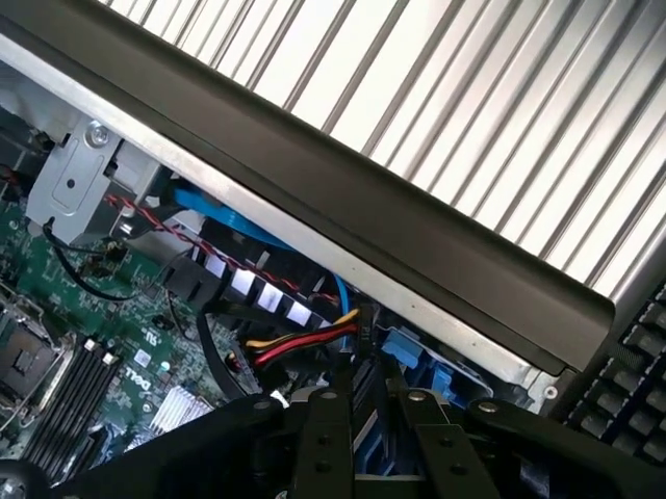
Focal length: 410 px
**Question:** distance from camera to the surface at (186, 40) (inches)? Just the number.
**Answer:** 14.4

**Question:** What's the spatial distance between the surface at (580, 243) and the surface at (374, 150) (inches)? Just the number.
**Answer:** 7.1

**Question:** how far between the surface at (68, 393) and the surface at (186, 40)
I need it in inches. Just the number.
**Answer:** 13.2

